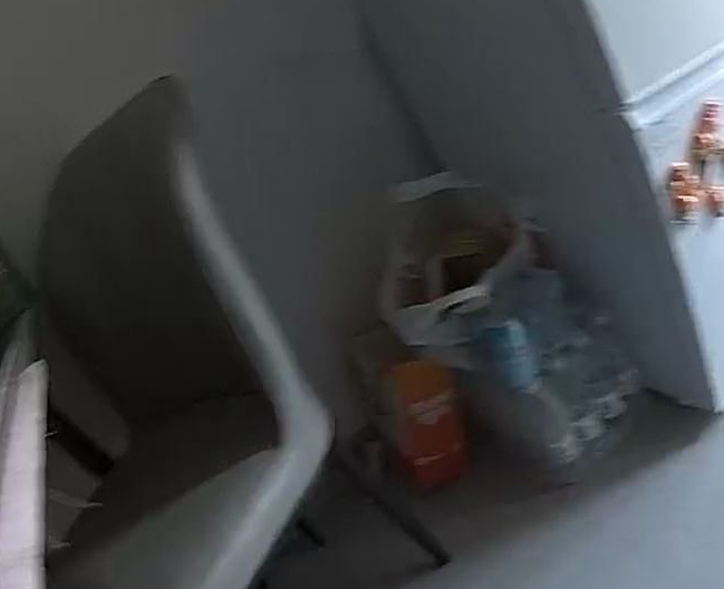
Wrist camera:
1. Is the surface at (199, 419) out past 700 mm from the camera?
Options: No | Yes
Yes
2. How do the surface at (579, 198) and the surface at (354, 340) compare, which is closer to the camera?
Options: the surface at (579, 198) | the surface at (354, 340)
the surface at (579, 198)
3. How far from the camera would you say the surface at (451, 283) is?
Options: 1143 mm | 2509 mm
1143 mm
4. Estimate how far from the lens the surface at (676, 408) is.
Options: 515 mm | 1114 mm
1114 mm
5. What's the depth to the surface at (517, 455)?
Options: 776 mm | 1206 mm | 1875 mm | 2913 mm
1206 mm
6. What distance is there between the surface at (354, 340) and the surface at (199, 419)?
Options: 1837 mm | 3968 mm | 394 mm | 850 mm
394 mm
